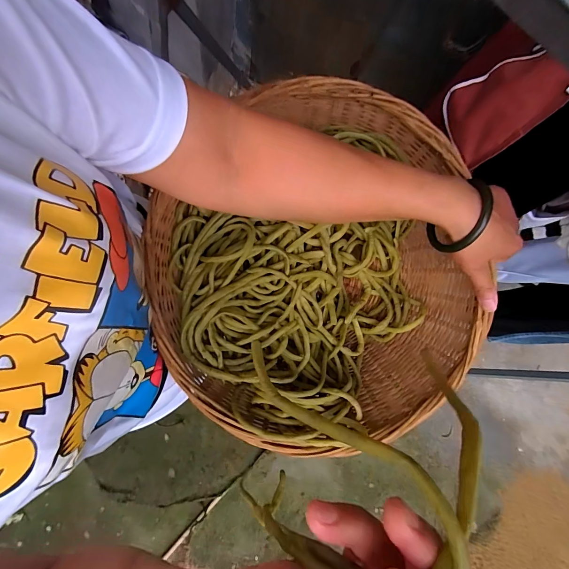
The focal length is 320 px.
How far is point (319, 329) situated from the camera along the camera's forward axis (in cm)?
44.3

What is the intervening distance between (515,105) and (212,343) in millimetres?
543

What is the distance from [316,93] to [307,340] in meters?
0.320

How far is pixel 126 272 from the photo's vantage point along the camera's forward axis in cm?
22.6

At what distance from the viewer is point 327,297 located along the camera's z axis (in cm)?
45.5

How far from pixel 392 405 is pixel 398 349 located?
0.081 meters

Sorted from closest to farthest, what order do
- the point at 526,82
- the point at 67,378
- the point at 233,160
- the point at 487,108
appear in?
the point at 67,378 < the point at 233,160 < the point at 526,82 < the point at 487,108

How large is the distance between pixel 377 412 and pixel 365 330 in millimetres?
111

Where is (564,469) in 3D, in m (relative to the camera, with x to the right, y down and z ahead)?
(1.534, 1.016, 1.742)

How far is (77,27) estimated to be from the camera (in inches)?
6.50

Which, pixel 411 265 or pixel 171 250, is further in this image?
pixel 411 265

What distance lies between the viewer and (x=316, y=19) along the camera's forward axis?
1112 mm

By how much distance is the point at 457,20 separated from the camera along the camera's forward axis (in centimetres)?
106.6

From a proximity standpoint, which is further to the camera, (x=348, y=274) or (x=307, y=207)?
(x=348, y=274)

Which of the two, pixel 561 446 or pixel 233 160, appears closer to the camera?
pixel 233 160

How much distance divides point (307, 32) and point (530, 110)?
1.056 metres

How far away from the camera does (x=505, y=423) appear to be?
170.5cm

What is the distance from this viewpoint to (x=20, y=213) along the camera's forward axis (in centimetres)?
15.7

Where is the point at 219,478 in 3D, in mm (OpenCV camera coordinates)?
(-254, 752, 1233)

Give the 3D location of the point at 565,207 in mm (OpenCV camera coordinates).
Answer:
(515, -142, 582)

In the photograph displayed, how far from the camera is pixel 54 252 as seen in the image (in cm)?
17.1

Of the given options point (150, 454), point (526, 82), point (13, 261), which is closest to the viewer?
point (13, 261)

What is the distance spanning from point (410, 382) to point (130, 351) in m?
0.339
